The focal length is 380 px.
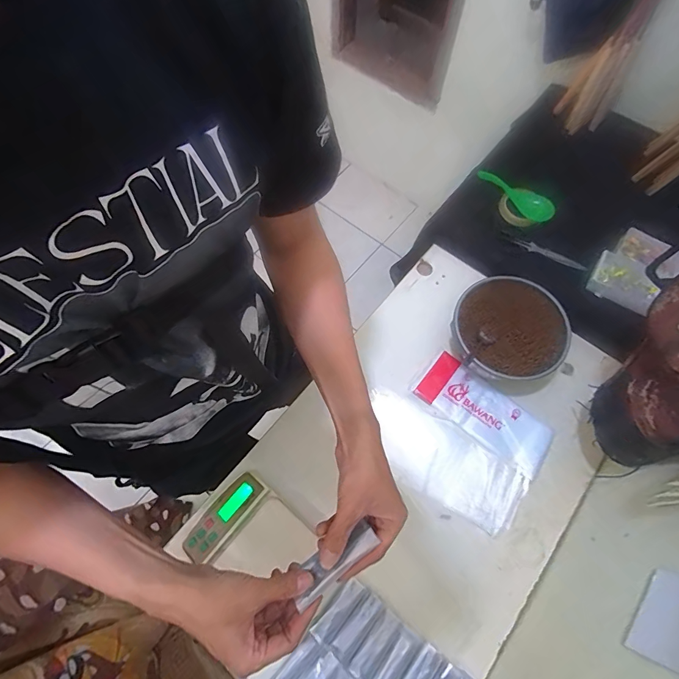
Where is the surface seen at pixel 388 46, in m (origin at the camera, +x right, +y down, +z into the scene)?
(0.187, -1.114, 1.454)

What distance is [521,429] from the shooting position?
698 millimetres

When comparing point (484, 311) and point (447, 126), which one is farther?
point (447, 126)

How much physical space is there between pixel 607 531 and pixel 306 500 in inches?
18.06

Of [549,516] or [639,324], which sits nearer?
[549,516]

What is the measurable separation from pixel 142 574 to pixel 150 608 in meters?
0.030

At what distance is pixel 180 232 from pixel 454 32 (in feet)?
4.581

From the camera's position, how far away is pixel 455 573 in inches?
24.32

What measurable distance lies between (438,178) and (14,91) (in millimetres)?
1625

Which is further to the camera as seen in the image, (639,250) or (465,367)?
(639,250)

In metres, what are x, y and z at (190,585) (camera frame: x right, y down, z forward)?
(-0.133, 0.220, 0.342)

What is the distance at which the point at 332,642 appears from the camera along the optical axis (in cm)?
57.2

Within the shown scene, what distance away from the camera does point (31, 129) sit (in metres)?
0.183

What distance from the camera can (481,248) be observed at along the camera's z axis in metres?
0.921

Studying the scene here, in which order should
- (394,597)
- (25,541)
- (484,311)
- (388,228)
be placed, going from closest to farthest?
(25,541) → (394,597) → (484,311) → (388,228)

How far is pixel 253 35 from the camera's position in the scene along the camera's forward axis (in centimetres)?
20.1

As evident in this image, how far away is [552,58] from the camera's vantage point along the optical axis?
1.008m

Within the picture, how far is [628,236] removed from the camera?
847 mm

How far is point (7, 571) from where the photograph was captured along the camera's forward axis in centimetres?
68.7

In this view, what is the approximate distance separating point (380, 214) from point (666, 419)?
144.8cm

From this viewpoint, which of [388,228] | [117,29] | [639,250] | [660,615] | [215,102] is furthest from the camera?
[388,228]

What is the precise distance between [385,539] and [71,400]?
31.3 cm

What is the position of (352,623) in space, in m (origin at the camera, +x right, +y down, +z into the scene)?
(0.019, 0.433, 0.583)
